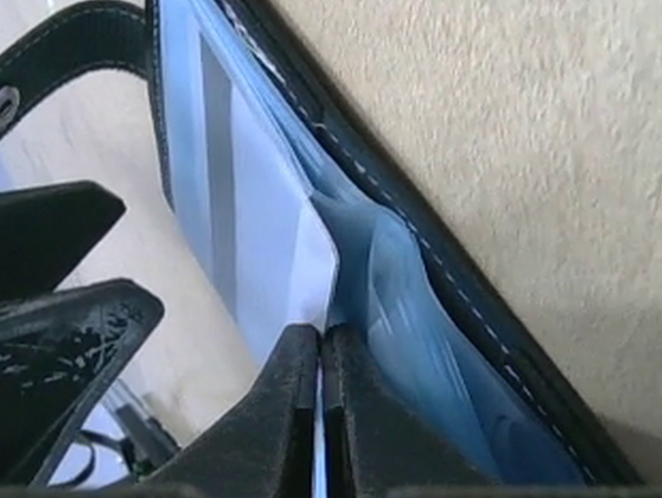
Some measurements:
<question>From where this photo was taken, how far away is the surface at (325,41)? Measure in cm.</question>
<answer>Close to 12.0 cm.</answer>
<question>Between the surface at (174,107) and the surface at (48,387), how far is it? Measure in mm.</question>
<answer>Estimated: 64 mm.</answer>
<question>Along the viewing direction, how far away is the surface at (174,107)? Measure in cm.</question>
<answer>Around 17.5 cm.</answer>
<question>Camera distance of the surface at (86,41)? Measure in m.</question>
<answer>Looks like 0.174 m.</answer>
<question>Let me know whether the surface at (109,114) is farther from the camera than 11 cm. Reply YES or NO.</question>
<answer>YES.</answer>
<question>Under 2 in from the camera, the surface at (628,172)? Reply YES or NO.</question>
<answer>NO.</answer>
